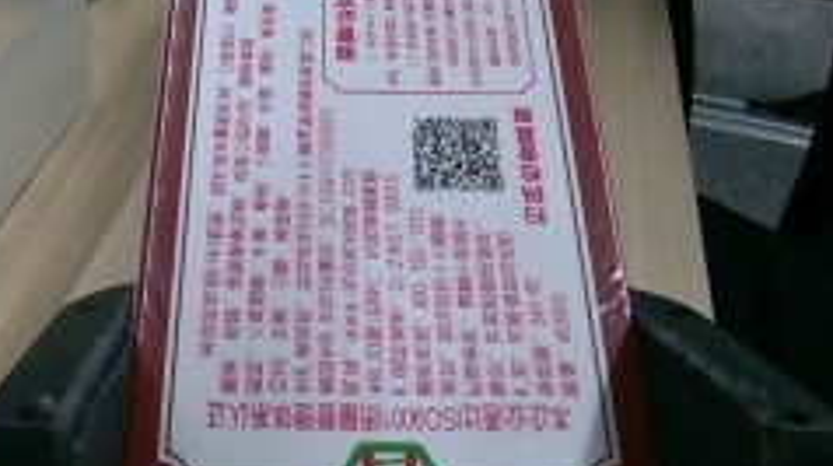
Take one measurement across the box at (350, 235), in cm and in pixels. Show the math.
Real span ~ 5.1 cm
Edges: (151, 234), (616, 238)
Span in pixels = sqrt((616 - 151)**2 + (238 - 234)**2) = 465 px
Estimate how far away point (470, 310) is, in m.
0.080
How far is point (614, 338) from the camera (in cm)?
7.9
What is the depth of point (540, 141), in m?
0.089
